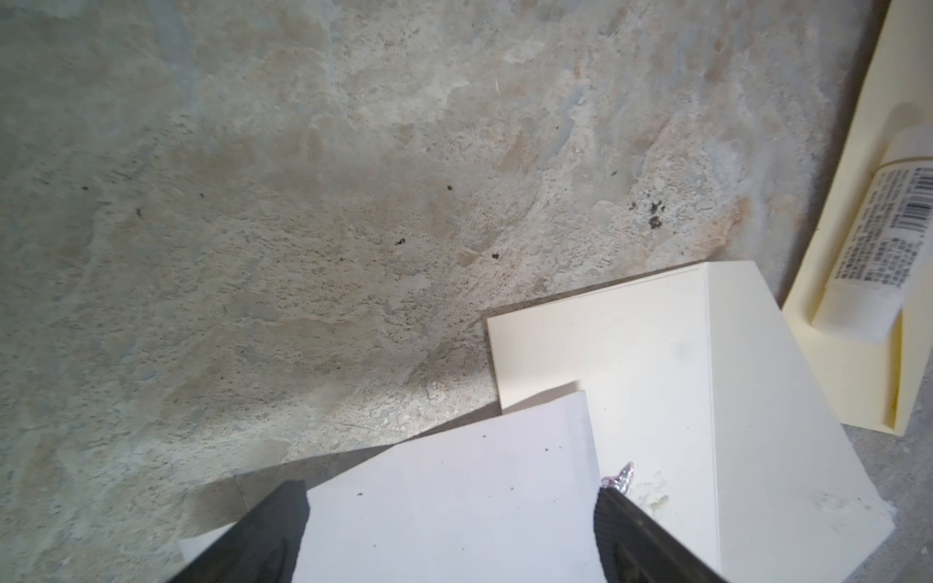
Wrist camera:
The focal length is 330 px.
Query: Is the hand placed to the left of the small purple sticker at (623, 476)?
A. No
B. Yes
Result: B
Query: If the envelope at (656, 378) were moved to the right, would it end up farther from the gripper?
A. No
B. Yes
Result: B
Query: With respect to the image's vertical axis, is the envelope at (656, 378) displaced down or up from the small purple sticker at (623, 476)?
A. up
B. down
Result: A
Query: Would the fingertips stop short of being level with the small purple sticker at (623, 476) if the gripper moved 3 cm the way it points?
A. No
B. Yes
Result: B
